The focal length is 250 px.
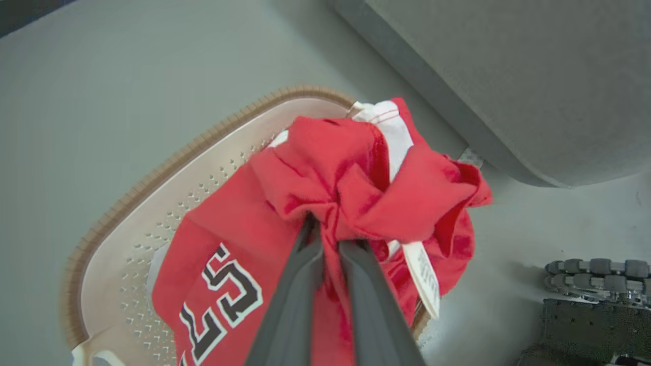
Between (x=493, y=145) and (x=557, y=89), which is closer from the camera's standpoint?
(x=557, y=89)

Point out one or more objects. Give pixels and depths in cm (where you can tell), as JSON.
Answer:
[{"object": "little white tag", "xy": [424, 277]}, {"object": "red clothing", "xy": [356, 172]}, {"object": "basket", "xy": [152, 178], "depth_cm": 18.6}]

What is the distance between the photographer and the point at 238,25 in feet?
1.338

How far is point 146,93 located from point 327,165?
1.275ft

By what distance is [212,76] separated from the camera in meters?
0.377

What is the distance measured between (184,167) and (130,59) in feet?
0.976

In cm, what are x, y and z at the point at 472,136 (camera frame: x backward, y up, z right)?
(-37.4, 8.7, 22.4)

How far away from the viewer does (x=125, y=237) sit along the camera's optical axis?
19.2 centimetres

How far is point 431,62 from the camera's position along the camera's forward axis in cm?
32.0

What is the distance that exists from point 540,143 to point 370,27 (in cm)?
27.7

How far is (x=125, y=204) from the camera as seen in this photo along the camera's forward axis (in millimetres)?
178

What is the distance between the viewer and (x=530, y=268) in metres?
0.414

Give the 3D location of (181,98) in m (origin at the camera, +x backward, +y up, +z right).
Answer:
(-0.360, 0.142, -0.213)

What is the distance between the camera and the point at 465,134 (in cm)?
38.2

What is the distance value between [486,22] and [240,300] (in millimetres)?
331

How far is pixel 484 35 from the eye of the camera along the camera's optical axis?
25.3 centimetres

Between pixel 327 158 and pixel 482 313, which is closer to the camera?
pixel 327 158

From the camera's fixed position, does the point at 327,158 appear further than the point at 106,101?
No
